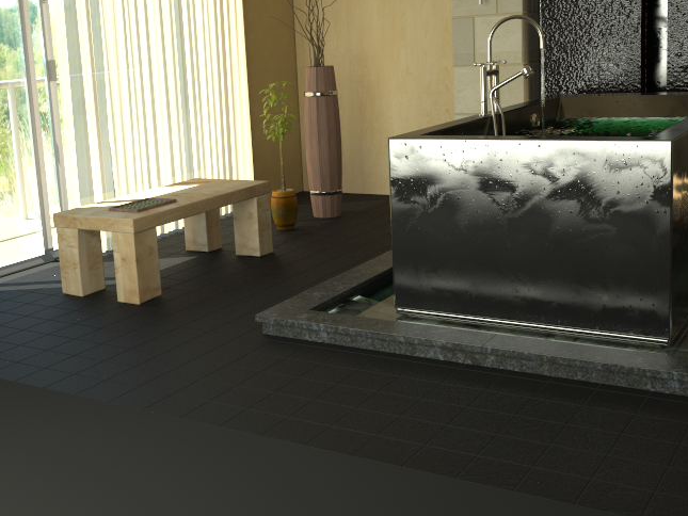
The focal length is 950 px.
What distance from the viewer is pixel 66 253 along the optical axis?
447 centimetres

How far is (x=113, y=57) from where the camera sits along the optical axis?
5299mm

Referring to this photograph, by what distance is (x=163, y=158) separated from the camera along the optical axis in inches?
226

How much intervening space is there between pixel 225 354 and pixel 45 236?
210 centimetres

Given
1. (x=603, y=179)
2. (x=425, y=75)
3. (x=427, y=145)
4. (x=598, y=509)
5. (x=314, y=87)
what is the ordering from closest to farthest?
(x=598, y=509), (x=603, y=179), (x=427, y=145), (x=314, y=87), (x=425, y=75)

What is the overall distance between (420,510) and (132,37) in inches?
151

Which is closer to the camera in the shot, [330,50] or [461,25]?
[461,25]

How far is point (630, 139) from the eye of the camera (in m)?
3.33

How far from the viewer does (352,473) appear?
2.59 m

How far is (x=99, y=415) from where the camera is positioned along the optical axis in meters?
3.05

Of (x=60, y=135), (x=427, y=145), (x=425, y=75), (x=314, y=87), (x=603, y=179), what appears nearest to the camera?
(x=603, y=179)

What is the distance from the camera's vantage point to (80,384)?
10.9 ft

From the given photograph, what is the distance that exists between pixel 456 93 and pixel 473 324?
2.70m

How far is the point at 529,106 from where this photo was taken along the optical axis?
4937mm

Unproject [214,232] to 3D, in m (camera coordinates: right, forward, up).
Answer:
(-0.73, 5.33, 0.14)

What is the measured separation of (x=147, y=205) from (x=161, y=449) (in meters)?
1.97

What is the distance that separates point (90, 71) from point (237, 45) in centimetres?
142

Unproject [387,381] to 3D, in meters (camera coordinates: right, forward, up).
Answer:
(0.15, 3.26, -0.42)

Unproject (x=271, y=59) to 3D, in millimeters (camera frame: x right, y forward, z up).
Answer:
(-523, 6747, 1437)

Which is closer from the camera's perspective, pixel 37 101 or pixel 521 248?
pixel 521 248

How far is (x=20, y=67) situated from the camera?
4961 millimetres

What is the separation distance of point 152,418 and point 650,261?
178 centimetres

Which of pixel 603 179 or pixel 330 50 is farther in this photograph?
pixel 330 50
